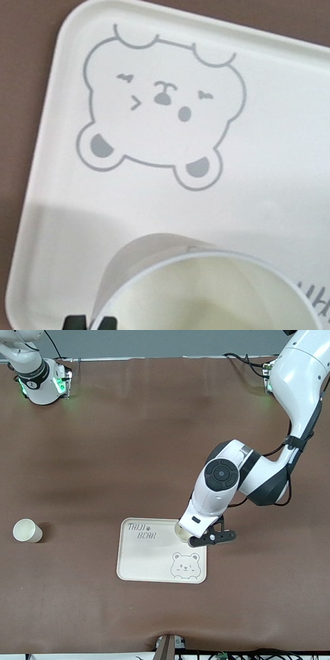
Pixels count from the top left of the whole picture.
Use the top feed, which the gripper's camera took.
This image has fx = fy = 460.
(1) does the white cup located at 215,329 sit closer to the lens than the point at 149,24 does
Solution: Yes.
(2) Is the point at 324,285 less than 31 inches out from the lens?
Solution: Yes.
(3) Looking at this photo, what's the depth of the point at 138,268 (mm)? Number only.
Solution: 162
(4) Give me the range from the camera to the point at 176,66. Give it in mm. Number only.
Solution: 289
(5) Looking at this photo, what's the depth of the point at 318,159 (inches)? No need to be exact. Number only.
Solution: 12
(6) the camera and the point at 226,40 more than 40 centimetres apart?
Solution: No.
